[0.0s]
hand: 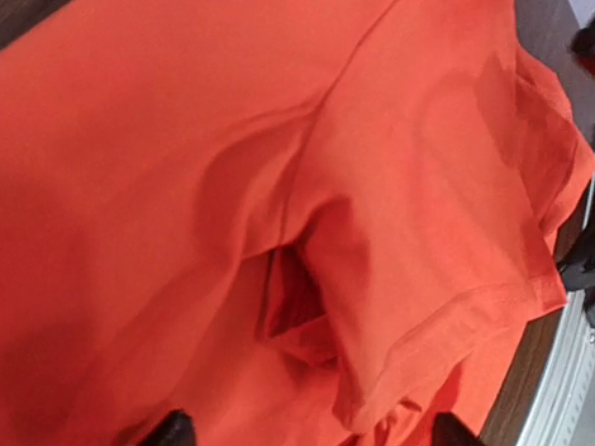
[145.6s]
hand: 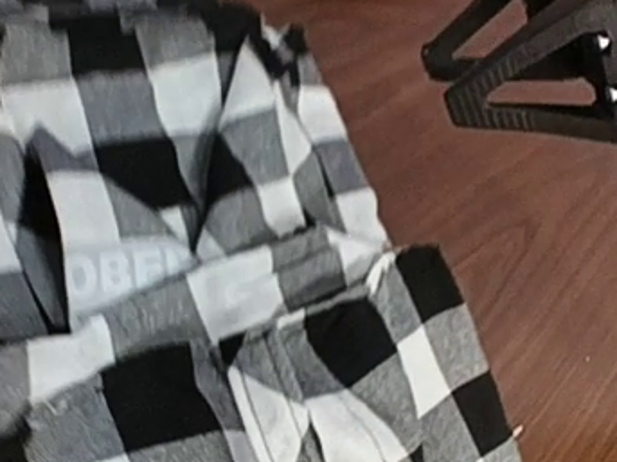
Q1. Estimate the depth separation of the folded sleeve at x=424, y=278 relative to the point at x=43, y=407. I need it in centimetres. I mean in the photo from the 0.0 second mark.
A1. 5.3 cm.

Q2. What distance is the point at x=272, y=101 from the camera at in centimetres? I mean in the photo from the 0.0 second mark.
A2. 11.5 cm.

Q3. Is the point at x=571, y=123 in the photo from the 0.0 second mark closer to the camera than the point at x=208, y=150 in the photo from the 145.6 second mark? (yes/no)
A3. Yes.

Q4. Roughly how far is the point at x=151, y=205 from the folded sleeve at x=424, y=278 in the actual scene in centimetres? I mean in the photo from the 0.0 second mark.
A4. 8.9 cm.

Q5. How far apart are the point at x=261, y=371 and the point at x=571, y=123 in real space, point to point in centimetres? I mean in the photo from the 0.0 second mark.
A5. 23.6 cm.

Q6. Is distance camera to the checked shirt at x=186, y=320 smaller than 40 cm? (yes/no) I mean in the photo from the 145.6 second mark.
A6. Yes.

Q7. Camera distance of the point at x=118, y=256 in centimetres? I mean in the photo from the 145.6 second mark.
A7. 23.7 cm.

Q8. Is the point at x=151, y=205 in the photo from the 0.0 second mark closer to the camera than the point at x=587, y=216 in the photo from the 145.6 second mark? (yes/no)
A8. Yes.

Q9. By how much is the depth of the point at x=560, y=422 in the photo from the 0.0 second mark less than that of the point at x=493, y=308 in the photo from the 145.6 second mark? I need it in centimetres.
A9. 10.0 cm.

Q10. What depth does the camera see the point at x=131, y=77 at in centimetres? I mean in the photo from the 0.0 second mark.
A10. 9.4 cm.

